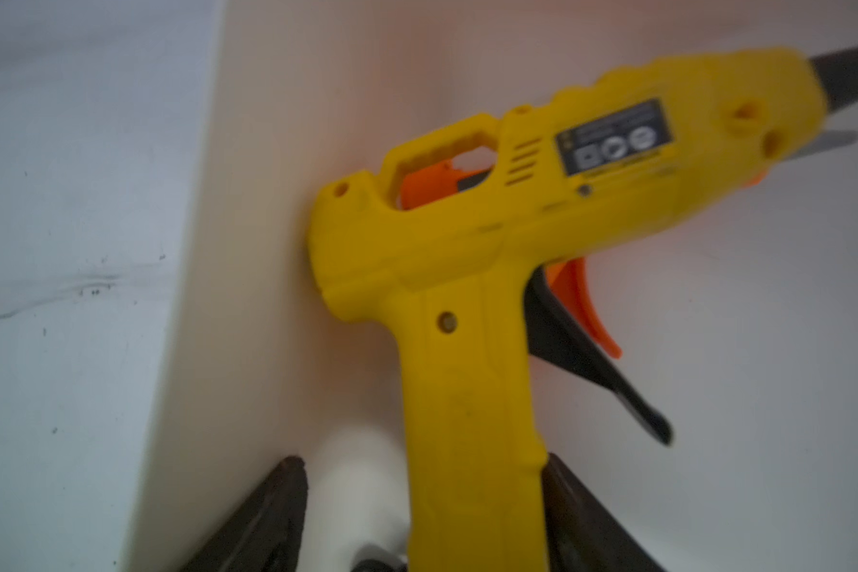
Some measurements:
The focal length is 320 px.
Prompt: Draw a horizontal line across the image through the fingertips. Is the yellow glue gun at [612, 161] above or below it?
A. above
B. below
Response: A. above

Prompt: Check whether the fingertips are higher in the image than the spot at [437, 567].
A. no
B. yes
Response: B. yes

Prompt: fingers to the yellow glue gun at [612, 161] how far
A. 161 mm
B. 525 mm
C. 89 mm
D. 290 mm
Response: C. 89 mm

